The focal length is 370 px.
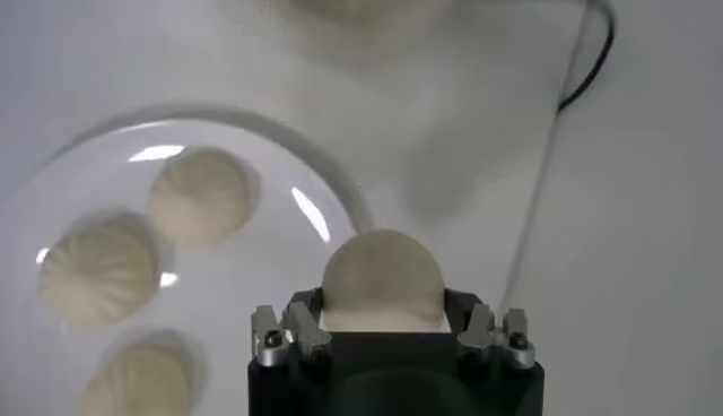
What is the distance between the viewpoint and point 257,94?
380mm

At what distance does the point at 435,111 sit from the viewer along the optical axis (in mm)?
430

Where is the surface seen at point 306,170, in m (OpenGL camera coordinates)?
(-0.062, 0.041, -0.390)

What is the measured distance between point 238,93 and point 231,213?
123 millimetres

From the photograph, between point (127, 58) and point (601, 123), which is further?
point (601, 123)

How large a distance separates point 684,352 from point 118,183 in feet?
1.542

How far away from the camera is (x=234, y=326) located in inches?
14.47

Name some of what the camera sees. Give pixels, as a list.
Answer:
- baozi (382, 280)

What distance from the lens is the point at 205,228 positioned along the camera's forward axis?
35.9cm

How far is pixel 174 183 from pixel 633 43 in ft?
1.638

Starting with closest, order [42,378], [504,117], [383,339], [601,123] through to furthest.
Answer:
[383,339]
[42,378]
[601,123]
[504,117]

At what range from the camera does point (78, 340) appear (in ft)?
1.093

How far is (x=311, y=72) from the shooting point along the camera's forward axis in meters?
0.395

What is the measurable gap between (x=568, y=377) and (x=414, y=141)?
0.891ft

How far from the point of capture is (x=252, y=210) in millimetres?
367

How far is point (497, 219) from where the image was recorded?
447 mm

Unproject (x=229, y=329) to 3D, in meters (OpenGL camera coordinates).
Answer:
(-0.135, -0.119, -0.367)

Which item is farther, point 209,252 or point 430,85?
point 430,85
